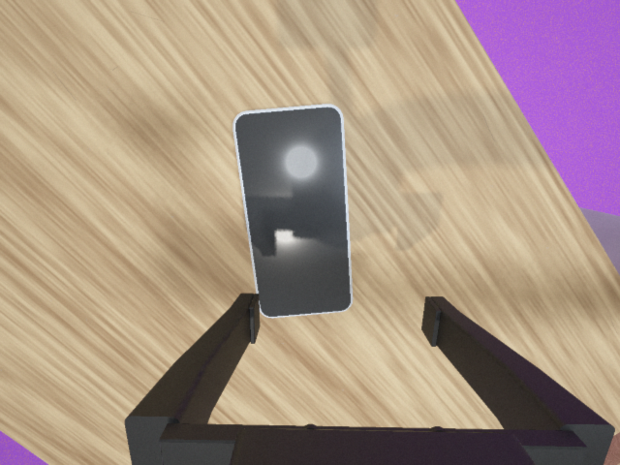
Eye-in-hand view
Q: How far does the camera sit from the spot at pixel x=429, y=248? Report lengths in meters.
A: 0.251 meters
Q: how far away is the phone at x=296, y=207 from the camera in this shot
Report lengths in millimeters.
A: 231 millimeters
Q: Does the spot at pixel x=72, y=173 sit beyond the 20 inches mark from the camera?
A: no
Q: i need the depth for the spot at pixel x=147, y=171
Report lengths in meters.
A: 0.230 meters
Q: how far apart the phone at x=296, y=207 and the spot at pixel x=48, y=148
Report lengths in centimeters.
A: 18.2 centimeters
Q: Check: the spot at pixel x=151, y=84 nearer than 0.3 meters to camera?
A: yes
